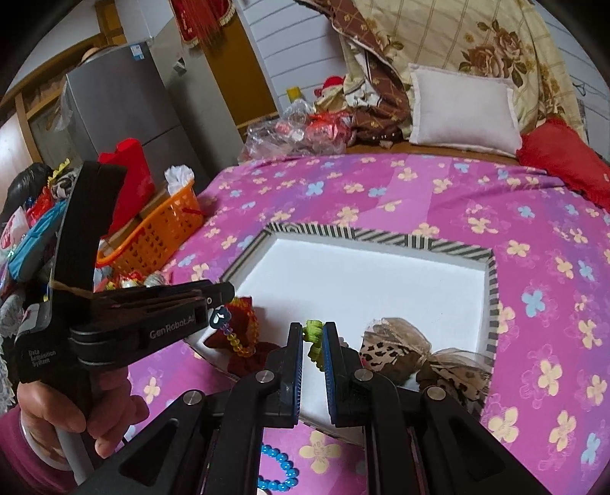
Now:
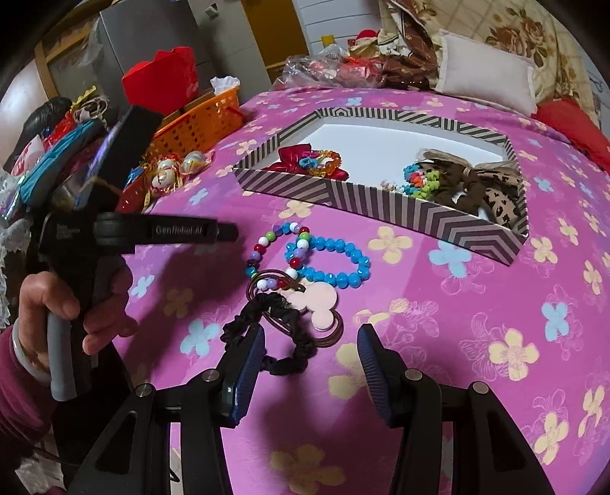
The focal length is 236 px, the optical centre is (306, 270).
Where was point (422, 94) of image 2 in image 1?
[393, 159]
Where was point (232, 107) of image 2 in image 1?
[188, 207]
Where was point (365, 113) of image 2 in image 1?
[317, 230]
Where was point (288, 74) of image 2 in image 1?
[251, 145]
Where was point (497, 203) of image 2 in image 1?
hidden
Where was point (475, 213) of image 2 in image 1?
hidden
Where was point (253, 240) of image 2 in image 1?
hidden
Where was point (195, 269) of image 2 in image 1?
hidden
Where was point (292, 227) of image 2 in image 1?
hidden
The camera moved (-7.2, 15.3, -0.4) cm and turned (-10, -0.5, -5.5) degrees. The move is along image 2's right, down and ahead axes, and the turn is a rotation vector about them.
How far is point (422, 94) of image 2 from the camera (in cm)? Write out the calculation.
Match in image 1: (393, 159)
Lens distortion: too large to triangulate
Depth by eye ≈ 45.8 cm
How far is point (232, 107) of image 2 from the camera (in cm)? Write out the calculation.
Match in image 1: (188, 207)
Lens distortion: too large to triangulate
Depth by eye ≈ 48.2 cm
